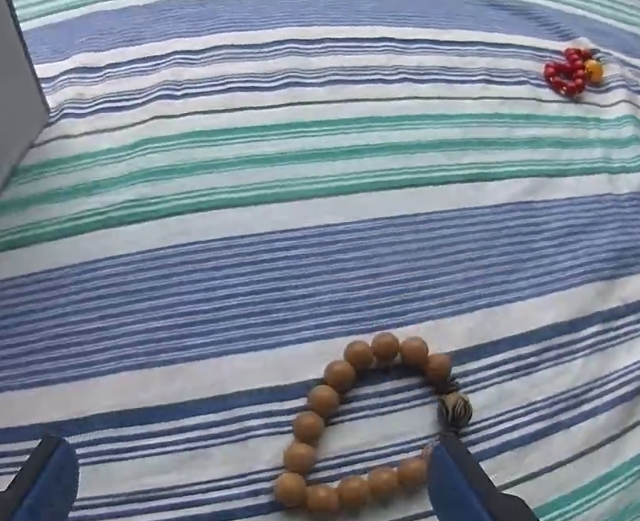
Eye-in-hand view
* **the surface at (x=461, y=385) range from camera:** 18.5 cm
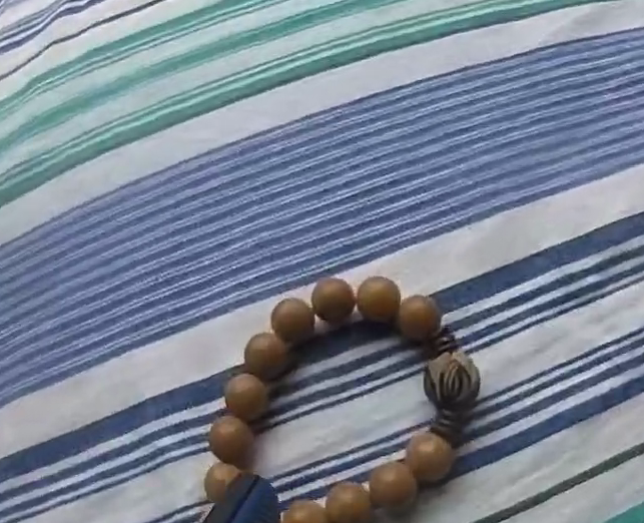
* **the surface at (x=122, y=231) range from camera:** 17.8 cm
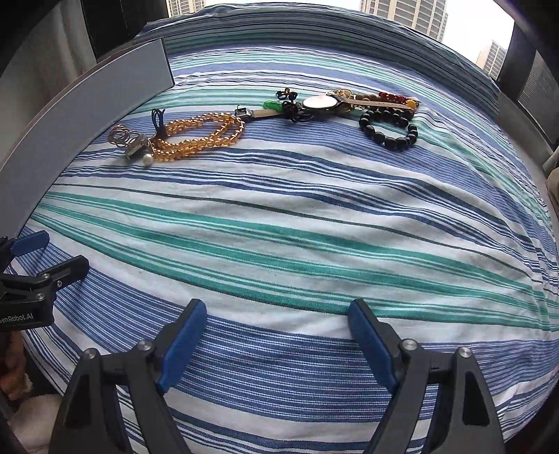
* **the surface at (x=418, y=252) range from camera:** 12.6 cm
